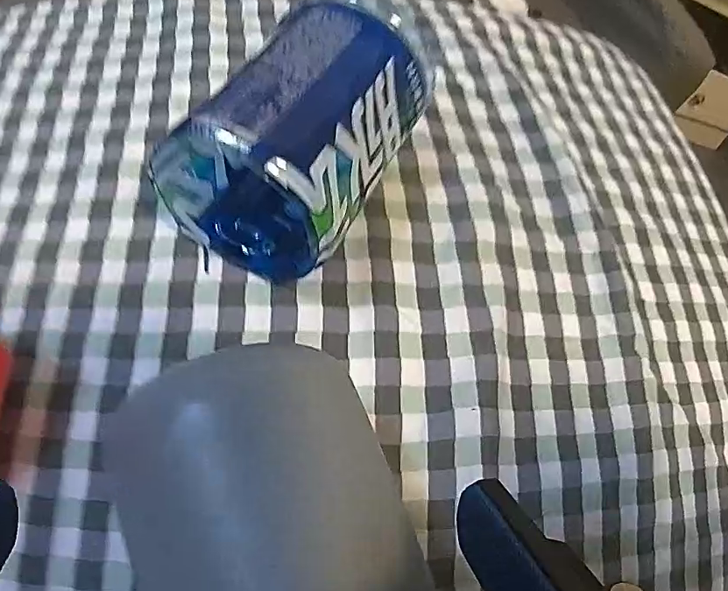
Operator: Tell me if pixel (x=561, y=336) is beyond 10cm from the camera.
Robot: Yes
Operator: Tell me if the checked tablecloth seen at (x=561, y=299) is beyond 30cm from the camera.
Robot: No
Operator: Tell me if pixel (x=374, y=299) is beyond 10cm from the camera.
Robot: Yes
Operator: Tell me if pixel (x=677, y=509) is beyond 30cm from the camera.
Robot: No
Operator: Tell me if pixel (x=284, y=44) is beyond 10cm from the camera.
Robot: Yes
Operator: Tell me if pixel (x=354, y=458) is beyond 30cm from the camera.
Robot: No
